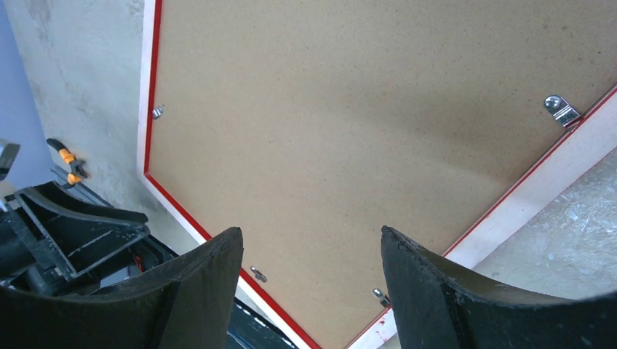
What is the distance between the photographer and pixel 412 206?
216 millimetres

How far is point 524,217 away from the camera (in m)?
0.177

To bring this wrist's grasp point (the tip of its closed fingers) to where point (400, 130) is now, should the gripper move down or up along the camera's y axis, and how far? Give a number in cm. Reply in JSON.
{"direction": "up", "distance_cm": 5.7}

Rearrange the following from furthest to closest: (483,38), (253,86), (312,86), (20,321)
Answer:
(253,86) → (312,86) → (483,38) → (20,321)

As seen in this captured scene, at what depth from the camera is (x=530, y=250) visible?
0.601 feet

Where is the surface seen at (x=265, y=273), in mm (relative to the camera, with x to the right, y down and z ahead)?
(-53, 103, 342)

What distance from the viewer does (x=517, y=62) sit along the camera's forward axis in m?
0.157

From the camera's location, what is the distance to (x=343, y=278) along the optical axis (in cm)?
27.8

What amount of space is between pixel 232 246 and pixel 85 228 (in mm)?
290

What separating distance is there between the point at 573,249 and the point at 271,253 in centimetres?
24.3

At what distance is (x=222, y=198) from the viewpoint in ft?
1.123

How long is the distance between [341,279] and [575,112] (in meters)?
0.204

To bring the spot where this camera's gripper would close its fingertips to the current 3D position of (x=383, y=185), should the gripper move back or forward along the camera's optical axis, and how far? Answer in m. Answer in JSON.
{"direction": "forward", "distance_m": 0.076}

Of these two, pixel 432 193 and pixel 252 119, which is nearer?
pixel 432 193

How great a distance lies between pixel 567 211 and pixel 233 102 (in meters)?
0.252

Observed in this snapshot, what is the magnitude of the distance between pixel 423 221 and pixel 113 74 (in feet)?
1.311

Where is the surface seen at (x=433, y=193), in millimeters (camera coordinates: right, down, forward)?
(77, 9, 205)

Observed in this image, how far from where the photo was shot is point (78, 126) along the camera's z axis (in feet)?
1.674

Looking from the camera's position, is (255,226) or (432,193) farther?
(255,226)

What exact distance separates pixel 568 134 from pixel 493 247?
7.6 centimetres

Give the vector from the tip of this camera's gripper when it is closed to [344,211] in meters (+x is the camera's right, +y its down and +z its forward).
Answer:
(0.026, -0.001, 0.103)

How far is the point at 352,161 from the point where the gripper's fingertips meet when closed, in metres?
0.097

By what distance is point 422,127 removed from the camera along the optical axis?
0.638 feet

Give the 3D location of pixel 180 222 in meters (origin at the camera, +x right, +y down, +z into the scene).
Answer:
(-0.169, 0.055, 0.395)

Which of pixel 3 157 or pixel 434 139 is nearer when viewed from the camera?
pixel 434 139

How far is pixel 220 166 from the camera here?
0.325 metres

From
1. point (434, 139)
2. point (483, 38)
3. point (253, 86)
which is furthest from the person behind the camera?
point (253, 86)
